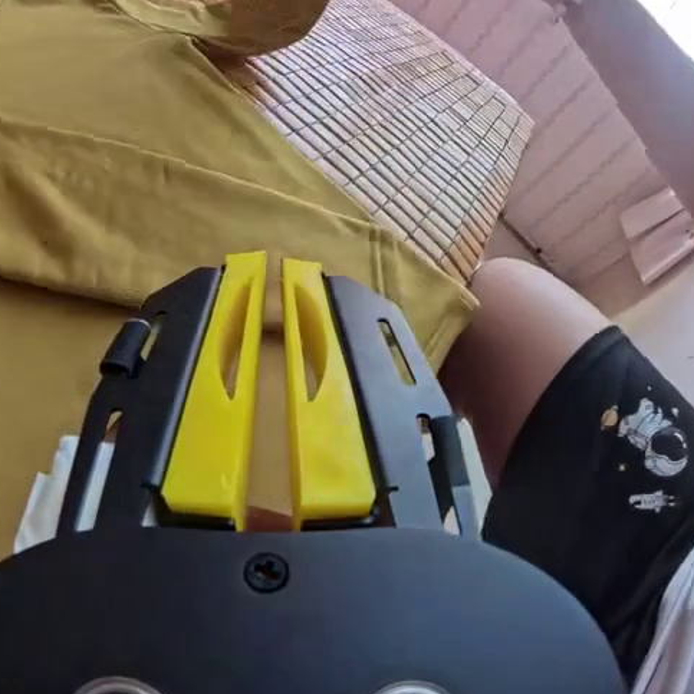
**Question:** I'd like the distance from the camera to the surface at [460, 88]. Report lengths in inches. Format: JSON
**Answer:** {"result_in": 30.7}

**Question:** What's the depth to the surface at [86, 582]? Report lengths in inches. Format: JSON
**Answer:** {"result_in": 1.8}

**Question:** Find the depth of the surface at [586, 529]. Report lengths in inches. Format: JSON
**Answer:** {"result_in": 12.8}

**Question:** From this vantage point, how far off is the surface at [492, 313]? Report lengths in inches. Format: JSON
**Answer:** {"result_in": 18.1}

